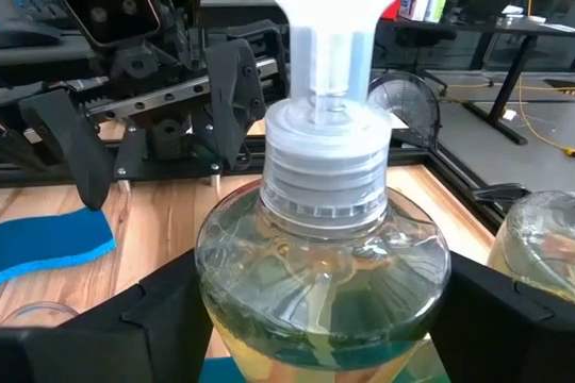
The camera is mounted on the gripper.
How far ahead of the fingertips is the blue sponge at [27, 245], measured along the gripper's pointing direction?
To be level with the blue sponge at [27, 245], the gripper must still advance 18 centimeters.
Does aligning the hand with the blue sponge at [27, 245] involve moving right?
No.
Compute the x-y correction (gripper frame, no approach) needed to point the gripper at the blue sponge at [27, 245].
The alignment correction needed for the blue sponge at [27, 245] in the gripper's own frame is 25 centimeters left and 10 centimeters down.
